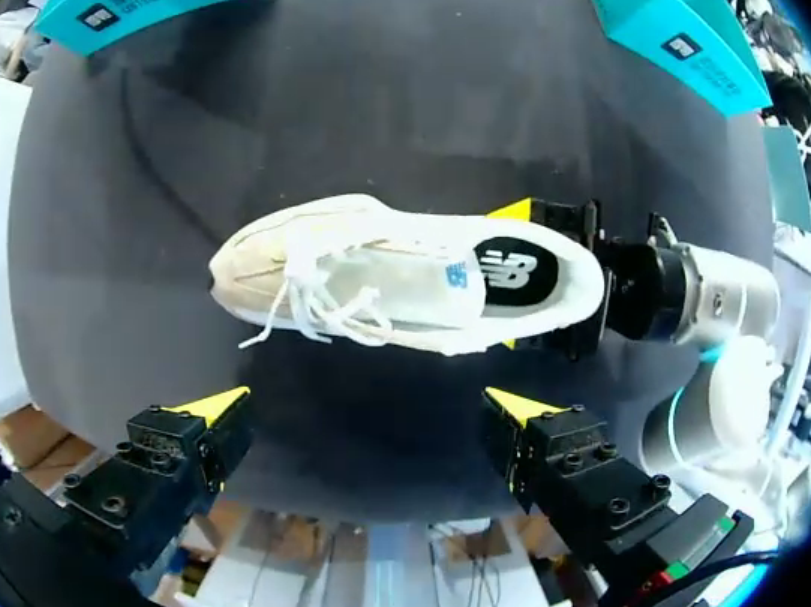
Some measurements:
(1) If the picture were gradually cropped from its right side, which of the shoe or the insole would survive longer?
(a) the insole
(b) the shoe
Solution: (b) the shoe
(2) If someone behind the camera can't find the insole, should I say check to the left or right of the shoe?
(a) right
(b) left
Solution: (a) right
